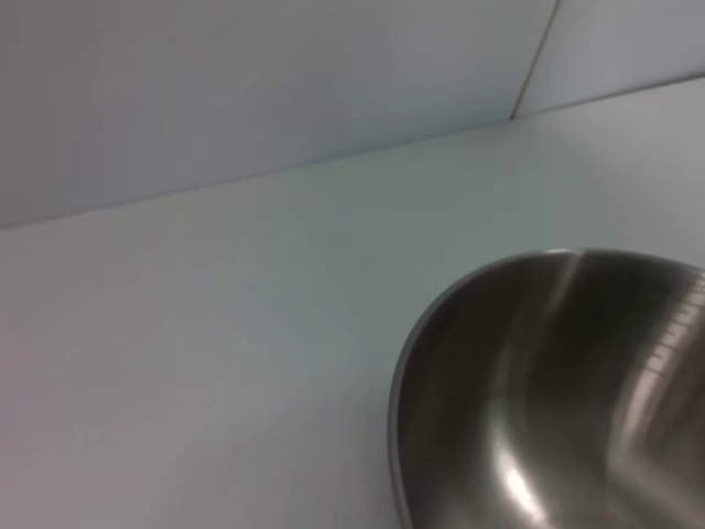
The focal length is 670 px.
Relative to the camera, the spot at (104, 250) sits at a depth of 368 mm.
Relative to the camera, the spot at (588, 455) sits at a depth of 308 mm.
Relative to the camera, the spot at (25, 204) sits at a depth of 365 mm.
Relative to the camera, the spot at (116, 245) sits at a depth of 373 mm.
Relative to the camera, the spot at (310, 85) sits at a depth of 414 mm.
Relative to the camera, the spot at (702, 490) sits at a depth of 295 mm.
